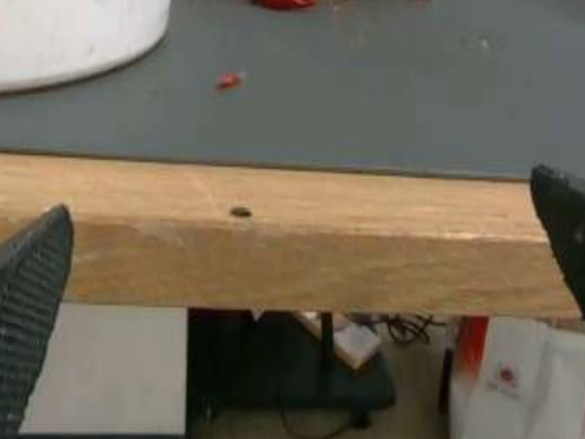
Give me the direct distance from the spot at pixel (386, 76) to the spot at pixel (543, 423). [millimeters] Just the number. 964
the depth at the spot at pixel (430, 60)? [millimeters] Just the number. 296
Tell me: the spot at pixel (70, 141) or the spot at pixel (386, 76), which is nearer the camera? spot at pixel (70, 141)
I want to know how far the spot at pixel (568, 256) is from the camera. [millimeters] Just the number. 110
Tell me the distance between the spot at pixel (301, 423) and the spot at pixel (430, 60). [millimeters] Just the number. 976
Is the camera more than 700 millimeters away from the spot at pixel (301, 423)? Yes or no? Yes
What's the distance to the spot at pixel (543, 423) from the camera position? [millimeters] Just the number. 1071
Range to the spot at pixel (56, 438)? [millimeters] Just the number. 1019
